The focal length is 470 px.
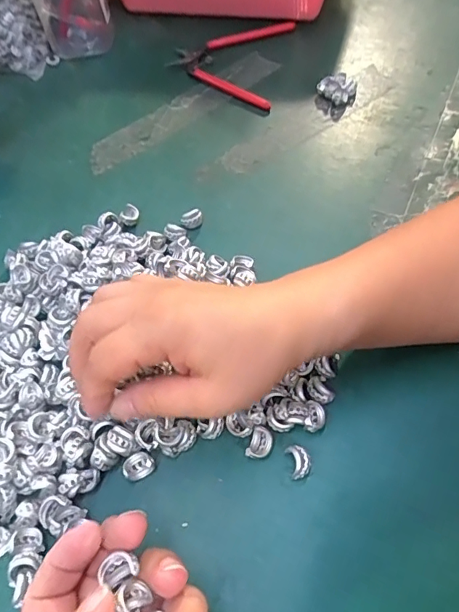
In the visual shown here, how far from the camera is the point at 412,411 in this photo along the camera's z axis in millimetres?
283

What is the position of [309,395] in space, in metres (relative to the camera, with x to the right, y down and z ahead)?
(0.049, 0.055, 0.284)

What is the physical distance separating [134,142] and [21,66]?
19.8 cm

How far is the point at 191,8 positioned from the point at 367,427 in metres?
0.503

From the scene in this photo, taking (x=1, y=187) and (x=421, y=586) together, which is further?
(x=1, y=187)

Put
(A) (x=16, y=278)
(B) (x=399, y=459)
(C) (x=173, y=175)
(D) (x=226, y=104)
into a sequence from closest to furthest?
(B) (x=399, y=459)
(A) (x=16, y=278)
(C) (x=173, y=175)
(D) (x=226, y=104)

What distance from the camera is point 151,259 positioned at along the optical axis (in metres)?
0.348

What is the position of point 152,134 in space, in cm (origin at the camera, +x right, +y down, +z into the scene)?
(-7.4, -16.5, 44.9)

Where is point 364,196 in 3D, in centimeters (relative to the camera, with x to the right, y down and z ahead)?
(11.0, -8.9, 38.1)

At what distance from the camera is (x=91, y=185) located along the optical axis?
41.5 centimetres

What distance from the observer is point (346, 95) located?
44.7cm

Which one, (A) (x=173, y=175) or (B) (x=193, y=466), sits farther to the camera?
(A) (x=173, y=175)

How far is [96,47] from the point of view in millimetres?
538

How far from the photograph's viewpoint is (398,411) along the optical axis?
28.3cm

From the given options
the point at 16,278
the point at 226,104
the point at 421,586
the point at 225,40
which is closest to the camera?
the point at 421,586

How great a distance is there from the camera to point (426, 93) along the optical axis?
0.452m

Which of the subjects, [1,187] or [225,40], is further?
[225,40]

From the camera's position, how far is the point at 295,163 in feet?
1.335

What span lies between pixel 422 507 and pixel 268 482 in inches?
3.29

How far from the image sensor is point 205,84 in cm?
47.9

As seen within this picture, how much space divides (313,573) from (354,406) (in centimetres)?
9.4

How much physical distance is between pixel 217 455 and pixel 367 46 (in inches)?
17.82

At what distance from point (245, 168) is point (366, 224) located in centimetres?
11.8
